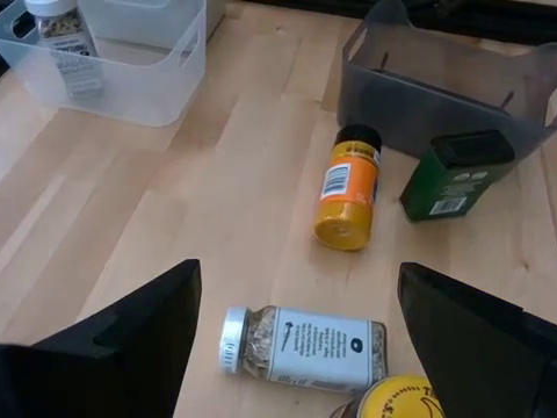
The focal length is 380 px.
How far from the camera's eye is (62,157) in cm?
37.8

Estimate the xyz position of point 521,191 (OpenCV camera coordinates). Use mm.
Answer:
(242, -18, 388)

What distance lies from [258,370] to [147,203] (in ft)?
0.622

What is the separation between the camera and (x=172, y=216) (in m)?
0.345

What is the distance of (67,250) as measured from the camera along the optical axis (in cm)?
31.9

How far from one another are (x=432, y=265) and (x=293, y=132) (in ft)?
0.643

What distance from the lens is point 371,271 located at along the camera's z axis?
0.326 m

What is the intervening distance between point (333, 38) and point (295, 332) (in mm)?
426

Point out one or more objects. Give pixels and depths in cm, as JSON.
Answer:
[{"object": "orange bottle", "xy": [346, 202], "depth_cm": 30.8}, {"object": "white-capped bottle", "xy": [62, 36], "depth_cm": 36.0}]

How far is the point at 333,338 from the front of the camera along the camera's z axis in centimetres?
24.8

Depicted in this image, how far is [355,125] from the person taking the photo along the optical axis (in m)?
0.362

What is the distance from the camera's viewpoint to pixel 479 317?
7.3cm

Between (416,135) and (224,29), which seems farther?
(224,29)

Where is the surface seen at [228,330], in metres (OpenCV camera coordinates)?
(-0.034, 0.080, 0.245)

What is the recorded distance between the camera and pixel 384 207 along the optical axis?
366 mm

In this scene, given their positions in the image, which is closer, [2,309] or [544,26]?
[2,309]

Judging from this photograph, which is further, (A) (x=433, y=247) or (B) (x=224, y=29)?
(B) (x=224, y=29)

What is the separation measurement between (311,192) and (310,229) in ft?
0.141
